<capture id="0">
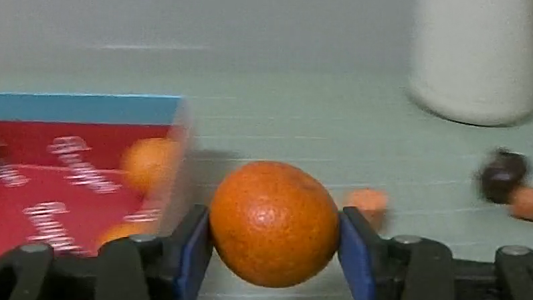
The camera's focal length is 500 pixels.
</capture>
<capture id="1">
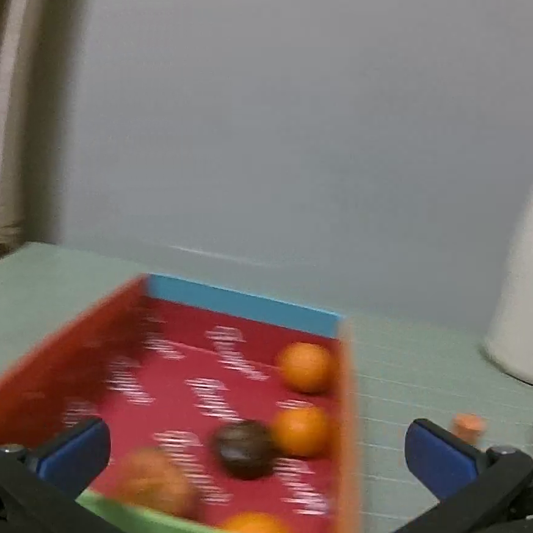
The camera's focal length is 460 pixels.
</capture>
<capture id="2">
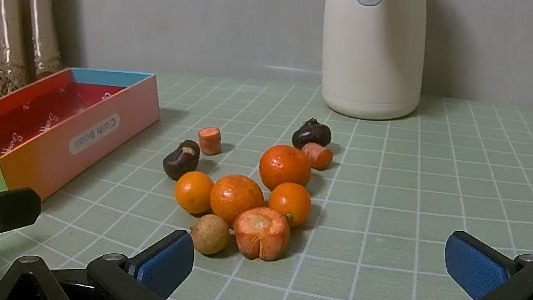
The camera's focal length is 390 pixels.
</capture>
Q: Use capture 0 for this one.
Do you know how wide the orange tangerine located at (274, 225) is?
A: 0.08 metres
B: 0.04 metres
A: B
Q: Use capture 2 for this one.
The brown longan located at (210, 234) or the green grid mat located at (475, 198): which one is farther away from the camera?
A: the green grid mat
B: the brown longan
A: A
